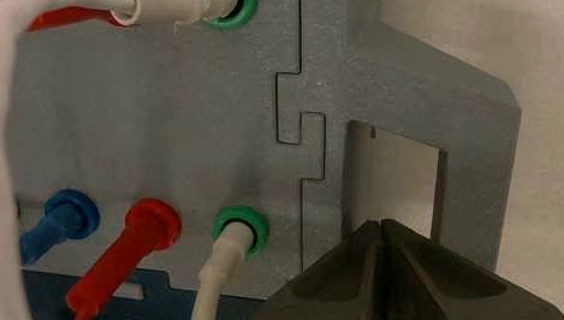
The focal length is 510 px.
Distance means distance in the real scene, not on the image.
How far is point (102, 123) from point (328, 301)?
2.75 inches

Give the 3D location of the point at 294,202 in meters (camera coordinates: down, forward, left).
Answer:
(0.010, 0.120, -0.003)

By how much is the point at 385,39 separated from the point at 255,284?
0.230ft

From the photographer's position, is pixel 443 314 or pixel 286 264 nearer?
pixel 443 314

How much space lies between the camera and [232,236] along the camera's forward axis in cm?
12.0

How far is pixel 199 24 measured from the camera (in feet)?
0.353

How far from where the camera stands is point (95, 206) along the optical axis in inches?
5.35

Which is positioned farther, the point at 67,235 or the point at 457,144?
the point at 67,235

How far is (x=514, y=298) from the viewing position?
0.272 feet

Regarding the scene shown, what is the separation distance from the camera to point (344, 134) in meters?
0.110

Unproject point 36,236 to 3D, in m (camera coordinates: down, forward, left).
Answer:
(0.018, 0.127, 0.056)

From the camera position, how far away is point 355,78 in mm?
104

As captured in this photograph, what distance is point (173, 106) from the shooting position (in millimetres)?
118

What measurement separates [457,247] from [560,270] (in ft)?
0.245

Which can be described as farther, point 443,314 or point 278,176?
point 278,176

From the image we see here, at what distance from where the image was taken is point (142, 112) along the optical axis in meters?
0.120

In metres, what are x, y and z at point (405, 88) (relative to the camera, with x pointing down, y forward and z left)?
(-0.015, 0.102, -0.025)

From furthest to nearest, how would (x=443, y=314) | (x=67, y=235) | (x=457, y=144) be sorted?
1. (x=67, y=235)
2. (x=457, y=144)
3. (x=443, y=314)

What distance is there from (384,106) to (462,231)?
3.4 cm

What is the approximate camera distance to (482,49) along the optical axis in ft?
0.465

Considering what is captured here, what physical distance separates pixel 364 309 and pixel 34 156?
0.305 feet

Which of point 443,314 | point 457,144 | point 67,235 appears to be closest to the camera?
point 443,314

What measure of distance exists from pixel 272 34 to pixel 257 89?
0.041 feet
